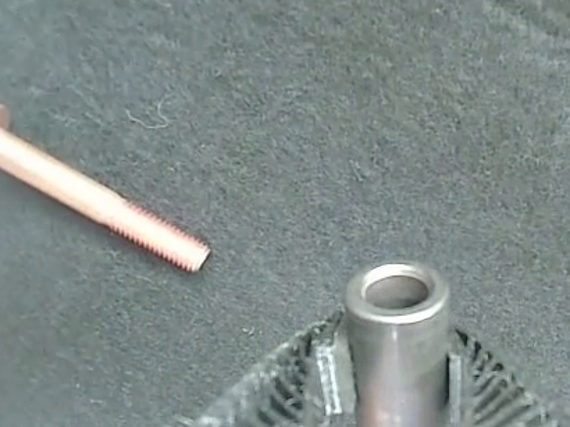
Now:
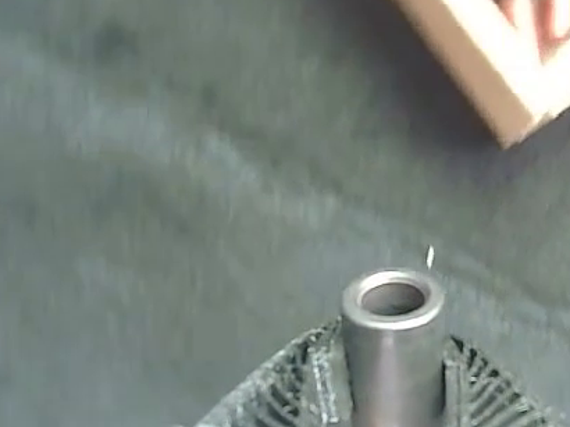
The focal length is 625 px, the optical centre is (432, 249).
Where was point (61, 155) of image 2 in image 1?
out of view
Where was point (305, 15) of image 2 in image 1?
out of view
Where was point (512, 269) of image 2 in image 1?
out of view
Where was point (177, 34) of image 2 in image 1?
out of view
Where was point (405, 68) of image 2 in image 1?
out of view
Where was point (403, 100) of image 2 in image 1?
out of view
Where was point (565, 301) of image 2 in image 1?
out of view
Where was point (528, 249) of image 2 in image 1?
out of view
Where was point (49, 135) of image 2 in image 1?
out of view
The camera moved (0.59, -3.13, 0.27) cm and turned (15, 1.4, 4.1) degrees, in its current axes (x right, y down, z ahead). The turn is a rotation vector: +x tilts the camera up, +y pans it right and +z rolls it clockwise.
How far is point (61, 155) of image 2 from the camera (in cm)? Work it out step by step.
Match in image 1: out of view, so can't triangulate
Depth ≈ 18.1 cm
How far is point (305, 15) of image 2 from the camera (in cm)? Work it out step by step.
Match in image 1: out of view, so can't triangulate
Depth ≈ 18.8 cm
